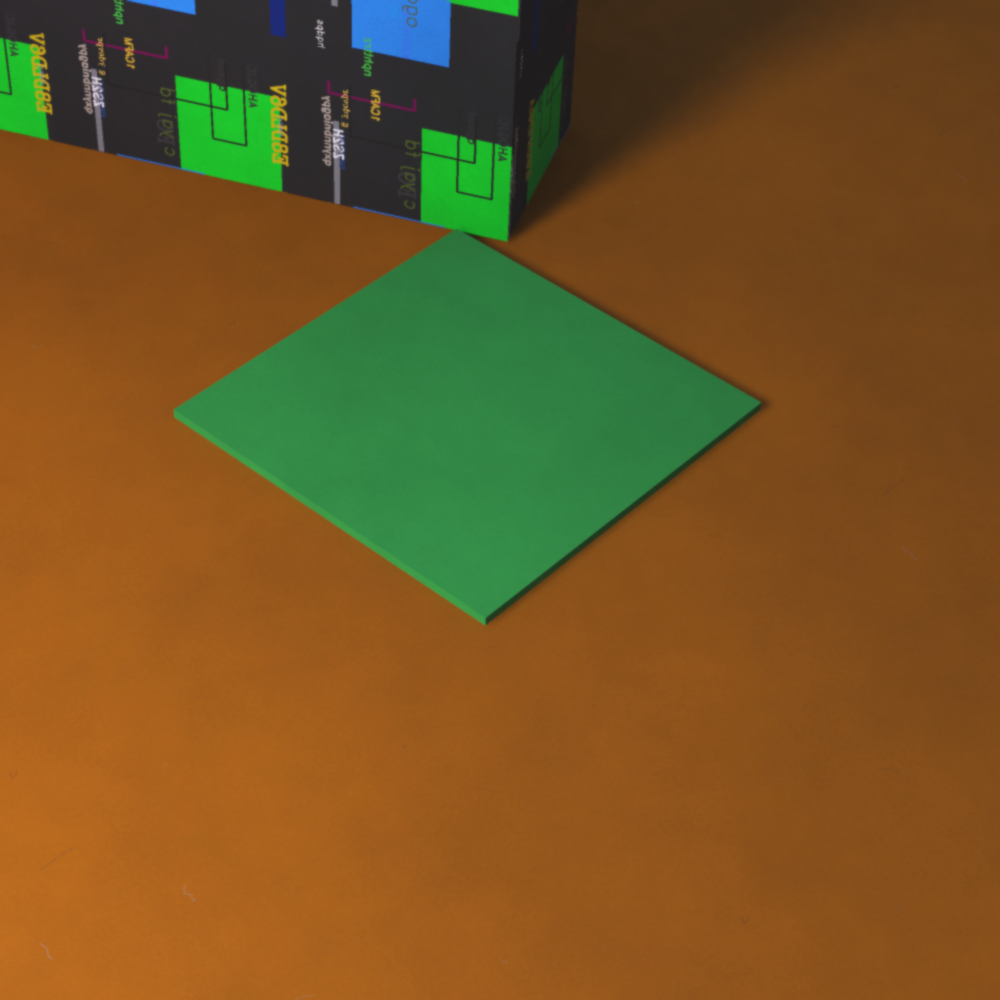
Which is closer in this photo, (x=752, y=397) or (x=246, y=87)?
(x=752, y=397)

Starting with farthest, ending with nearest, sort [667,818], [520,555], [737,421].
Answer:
[737,421]
[520,555]
[667,818]

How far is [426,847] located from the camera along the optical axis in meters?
0.512

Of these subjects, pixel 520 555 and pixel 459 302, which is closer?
pixel 520 555

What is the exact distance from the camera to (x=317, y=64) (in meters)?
0.646

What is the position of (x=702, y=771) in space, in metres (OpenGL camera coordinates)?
(0.044, -0.060, -0.530)

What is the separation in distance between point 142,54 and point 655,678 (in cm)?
23.9

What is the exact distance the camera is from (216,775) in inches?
20.64

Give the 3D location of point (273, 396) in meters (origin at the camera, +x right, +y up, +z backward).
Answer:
(-0.058, 0.026, -0.612)

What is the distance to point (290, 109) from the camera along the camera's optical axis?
0.659 meters

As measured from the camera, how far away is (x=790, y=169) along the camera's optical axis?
27.45 inches

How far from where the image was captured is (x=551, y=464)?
597 millimetres

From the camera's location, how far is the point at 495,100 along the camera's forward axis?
2.087 feet

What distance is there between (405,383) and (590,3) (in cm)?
19.7

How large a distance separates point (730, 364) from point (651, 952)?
191mm

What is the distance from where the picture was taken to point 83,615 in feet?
1.830

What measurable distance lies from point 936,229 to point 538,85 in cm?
12.0

